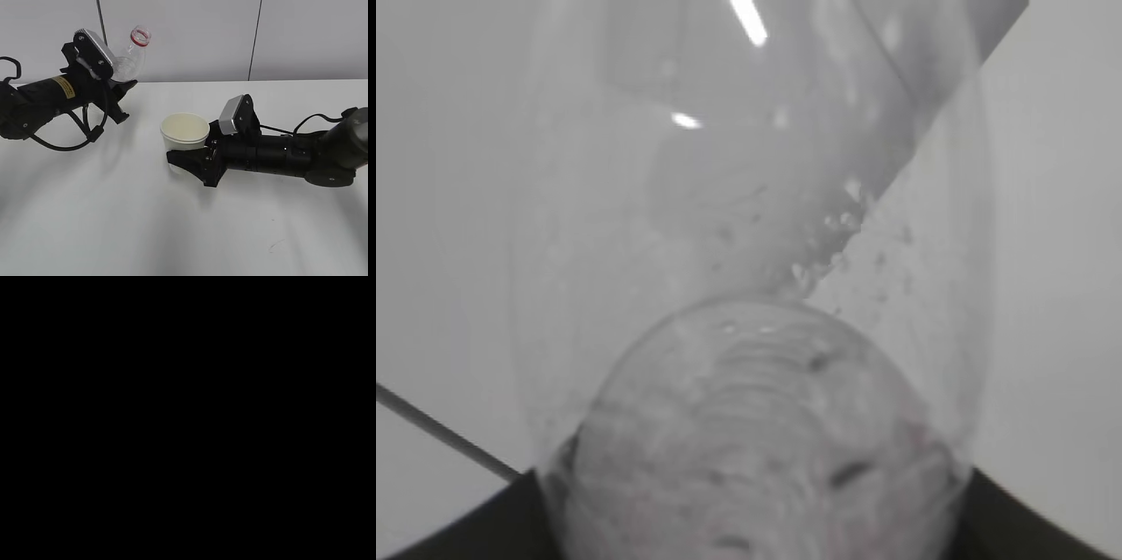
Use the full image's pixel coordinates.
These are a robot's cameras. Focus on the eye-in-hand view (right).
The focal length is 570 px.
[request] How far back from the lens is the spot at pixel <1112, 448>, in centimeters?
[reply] 22.1 centimeters
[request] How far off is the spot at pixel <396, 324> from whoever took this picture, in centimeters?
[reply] 27.2 centimeters
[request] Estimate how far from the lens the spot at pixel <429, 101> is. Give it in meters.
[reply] 0.271 meters
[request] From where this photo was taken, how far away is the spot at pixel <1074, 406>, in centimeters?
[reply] 24.2 centimeters
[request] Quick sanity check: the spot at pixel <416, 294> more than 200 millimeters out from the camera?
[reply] yes
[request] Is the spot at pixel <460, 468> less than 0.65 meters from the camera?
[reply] yes
